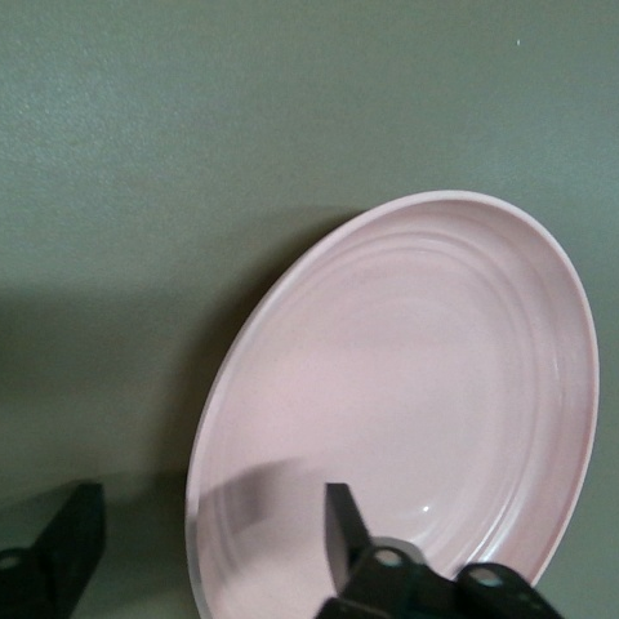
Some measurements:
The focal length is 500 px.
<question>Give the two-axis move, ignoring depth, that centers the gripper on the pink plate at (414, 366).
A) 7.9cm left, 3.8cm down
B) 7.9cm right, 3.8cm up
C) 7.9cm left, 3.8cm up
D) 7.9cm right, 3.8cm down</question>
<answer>B)</answer>
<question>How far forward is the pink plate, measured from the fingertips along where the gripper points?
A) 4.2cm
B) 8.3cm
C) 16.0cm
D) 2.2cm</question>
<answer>A)</answer>
